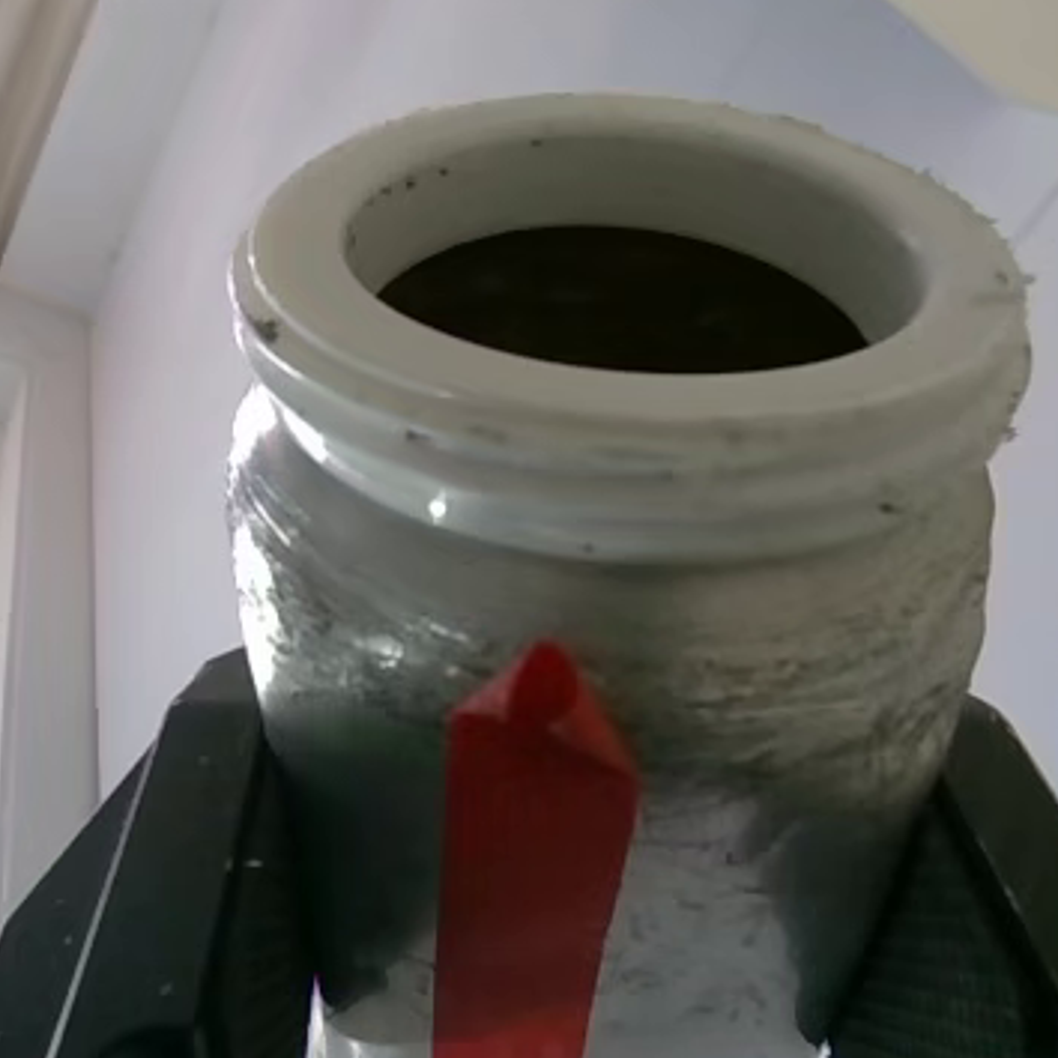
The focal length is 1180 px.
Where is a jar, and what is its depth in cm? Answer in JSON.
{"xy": [751, 548], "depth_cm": 5.6}
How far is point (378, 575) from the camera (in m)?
0.059
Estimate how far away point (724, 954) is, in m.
0.070
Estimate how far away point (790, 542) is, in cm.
5.6
